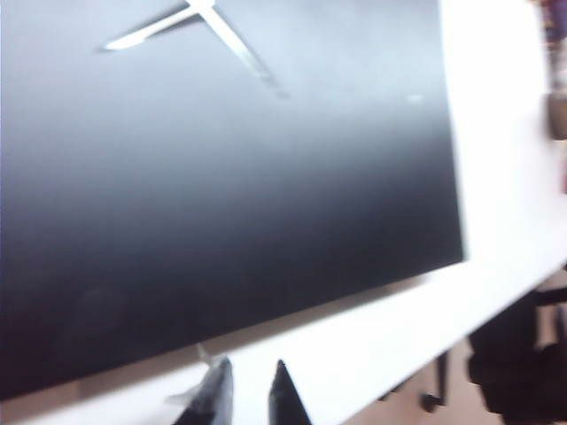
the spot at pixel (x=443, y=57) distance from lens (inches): 9
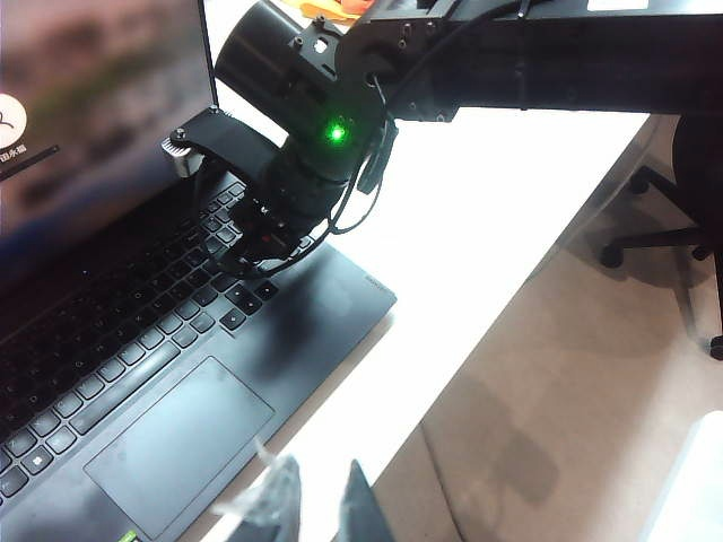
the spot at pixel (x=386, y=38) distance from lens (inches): 11
